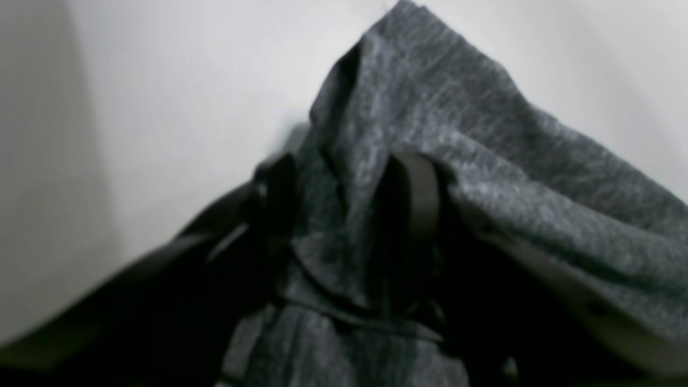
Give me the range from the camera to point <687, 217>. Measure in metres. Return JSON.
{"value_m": 0.146}
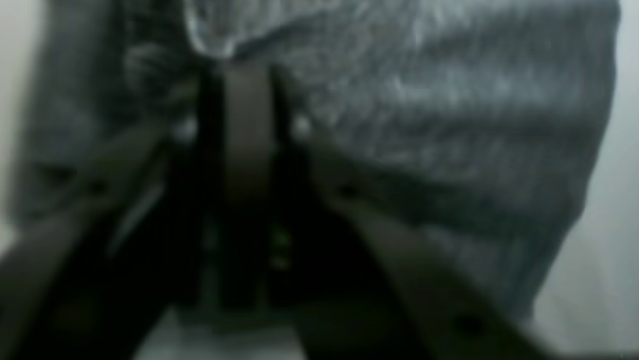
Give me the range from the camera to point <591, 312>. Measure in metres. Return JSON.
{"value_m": 0.346}
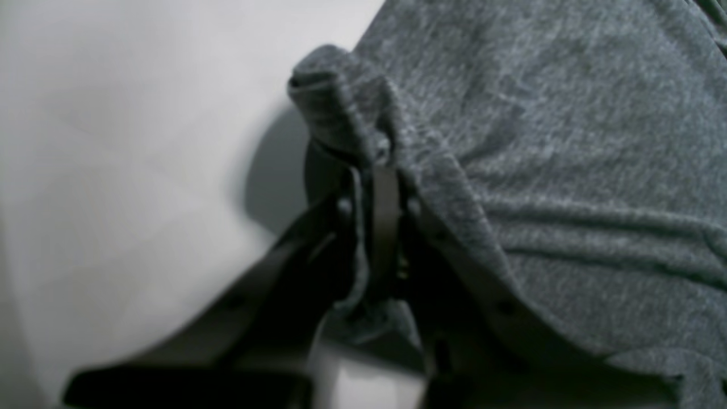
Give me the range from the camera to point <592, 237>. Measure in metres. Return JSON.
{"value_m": 0.164}
